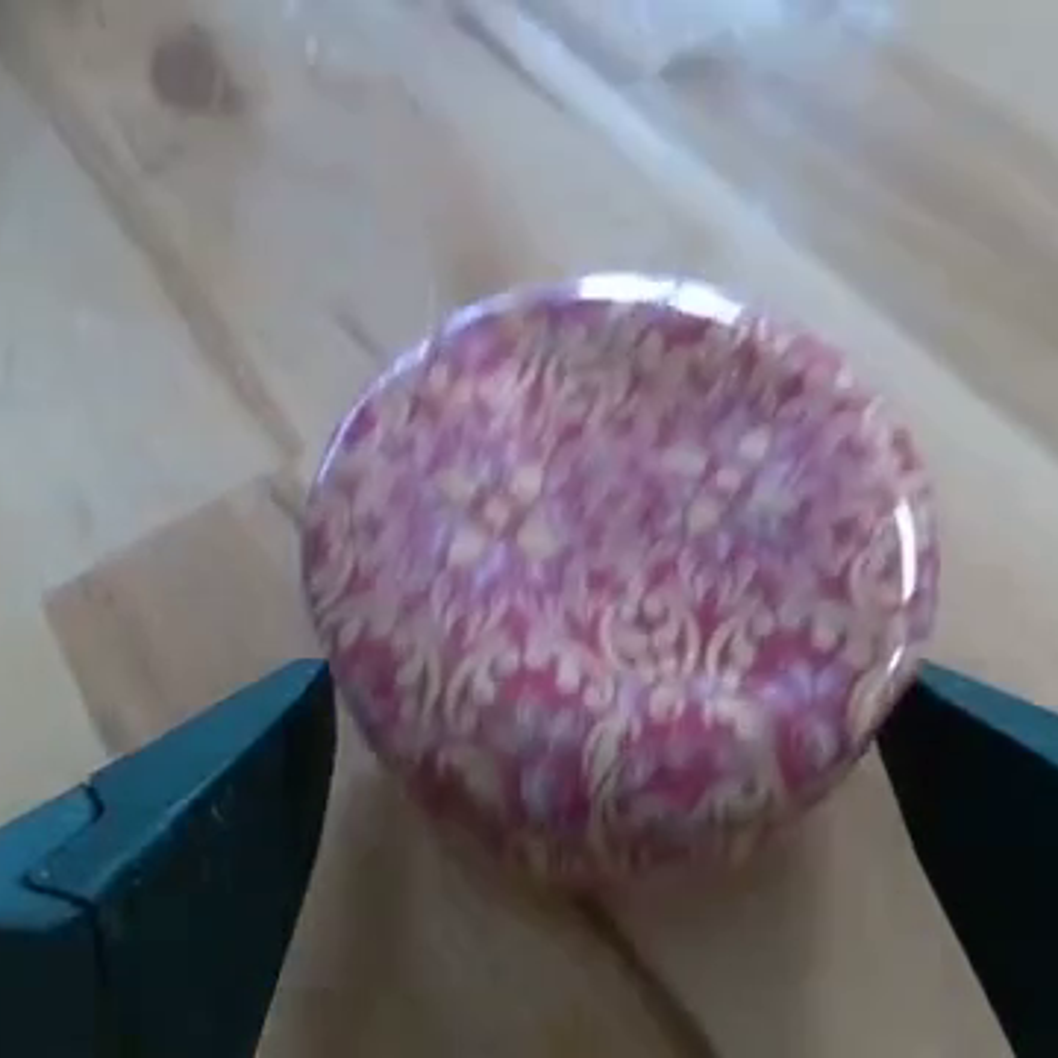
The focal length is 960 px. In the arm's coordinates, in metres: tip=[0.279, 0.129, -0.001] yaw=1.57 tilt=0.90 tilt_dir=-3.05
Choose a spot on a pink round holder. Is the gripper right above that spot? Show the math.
Pink round holder: at (618, 533)
Spot straight below the gripper: (629, 693)
Gap right in the image ≈ 0.000 m
Gap up in the image ≈ 0.006 m
Image right, in the arm's axes = (cos(yaw), sin(yaw)) = (cos(1.57), sin(1.57)) = (0.001, 1.000)
Image up, in the arm's axes = (-sin(yaw), cos(yaw)) = (-1.000, 0.001)
Move = gap right · image right + gap up · image up = 0.000 · (0.001, 1.000) + 0.006 · (-1.000, 0.001) = (-0.006, 0.000) m
Target = tip + move = (0.279, 0.129) + (-0.006, 0.000) = (0.273, 0.129) m
Length of the move = √((-0.006)² + 0.000²) = 0.006 m
Lined up (within 0.02 m)? 0.006 < 0.02, so yes
